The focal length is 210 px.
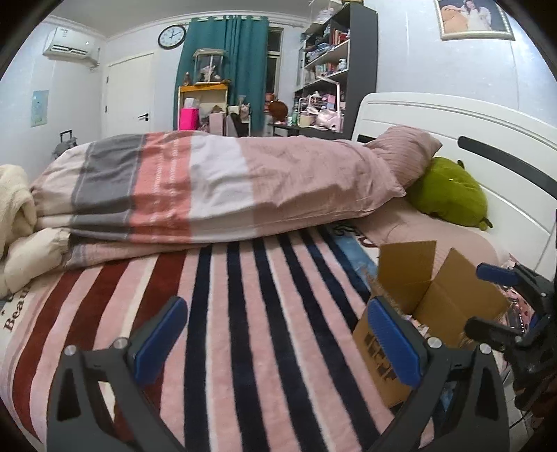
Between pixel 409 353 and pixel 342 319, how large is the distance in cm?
32.2

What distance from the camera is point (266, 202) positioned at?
51.7 centimetres

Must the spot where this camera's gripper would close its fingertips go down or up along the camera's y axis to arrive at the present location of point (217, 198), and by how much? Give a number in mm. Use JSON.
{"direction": "up", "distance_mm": 126}

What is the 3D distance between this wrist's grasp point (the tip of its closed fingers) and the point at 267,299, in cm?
28.3

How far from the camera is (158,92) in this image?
210.7cm

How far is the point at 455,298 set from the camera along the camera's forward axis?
9.54 inches

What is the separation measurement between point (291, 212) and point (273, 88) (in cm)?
276.7

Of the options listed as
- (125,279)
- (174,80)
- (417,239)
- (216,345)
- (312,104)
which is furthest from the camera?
(174,80)

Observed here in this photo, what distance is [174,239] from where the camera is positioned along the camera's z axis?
477 mm

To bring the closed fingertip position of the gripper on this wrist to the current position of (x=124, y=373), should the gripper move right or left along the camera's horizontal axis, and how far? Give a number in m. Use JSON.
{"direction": "left", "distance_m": 0.052}

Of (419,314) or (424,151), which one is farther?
(424,151)

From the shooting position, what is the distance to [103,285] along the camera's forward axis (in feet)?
1.15

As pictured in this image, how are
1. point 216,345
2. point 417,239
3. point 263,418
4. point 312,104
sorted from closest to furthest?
1. point 263,418
2. point 216,345
3. point 417,239
4. point 312,104

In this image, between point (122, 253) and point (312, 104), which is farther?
point (312, 104)

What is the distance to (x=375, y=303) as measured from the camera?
0.10 m

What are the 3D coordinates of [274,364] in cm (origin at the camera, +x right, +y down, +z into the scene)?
(-0.4, 19.3, 27.9)

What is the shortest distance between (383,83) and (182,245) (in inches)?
64.71

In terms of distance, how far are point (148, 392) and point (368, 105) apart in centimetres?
168.4

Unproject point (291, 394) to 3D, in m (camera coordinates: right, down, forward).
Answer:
(0.019, 0.220, 0.235)

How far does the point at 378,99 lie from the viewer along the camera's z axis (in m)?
1.06

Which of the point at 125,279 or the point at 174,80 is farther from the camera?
the point at 174,80

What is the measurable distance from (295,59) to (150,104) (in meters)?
2.10

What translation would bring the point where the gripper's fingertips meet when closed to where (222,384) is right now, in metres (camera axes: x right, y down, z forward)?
(-0.077, 0.174, 0.109)

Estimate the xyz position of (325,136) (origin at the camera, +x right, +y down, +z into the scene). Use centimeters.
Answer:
(34.6, -72.0, 140.6)

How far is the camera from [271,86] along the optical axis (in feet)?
8.04

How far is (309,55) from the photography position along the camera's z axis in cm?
179.1

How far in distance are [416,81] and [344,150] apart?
3.156ft
